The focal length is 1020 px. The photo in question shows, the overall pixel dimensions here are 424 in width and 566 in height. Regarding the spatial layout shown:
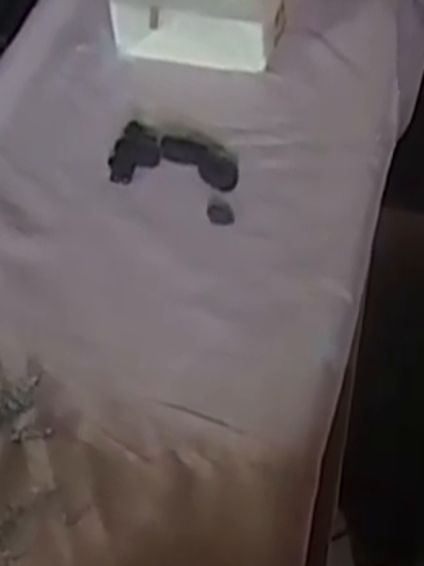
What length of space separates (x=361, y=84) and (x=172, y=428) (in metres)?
0.235

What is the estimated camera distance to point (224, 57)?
0.570 metres

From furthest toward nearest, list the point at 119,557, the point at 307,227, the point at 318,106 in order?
1. the point at 318,106
2. the point at 307,227
3. the point at 119,557

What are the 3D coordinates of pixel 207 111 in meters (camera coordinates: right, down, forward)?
(-0.002, -0.092, 0.556)

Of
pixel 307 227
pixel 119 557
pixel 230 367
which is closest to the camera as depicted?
pixel 119 557

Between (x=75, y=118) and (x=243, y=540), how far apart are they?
26.4 cm

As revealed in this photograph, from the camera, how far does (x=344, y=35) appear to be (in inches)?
22.82

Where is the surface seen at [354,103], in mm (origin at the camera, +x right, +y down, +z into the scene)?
(77, -96, 548)

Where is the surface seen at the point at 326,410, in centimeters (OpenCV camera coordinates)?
(4.9, 5.5, 43.2)

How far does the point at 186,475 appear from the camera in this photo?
1.366 ft

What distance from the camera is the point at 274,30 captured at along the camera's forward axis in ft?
1.866

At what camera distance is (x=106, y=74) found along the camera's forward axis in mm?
586

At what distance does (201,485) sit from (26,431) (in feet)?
0.262

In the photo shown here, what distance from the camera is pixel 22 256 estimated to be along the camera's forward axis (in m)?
0.501

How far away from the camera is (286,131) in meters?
0.540

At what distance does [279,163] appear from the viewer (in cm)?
52.4

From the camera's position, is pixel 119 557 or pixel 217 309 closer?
pixel 119 557

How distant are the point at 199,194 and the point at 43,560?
0.198m

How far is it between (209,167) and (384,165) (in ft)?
0.291

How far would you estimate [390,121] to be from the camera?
527 mm

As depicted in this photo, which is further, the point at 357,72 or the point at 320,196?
the point at 357,72

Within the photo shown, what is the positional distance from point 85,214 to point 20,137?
0.212ft

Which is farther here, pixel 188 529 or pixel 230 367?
pixel 230 367
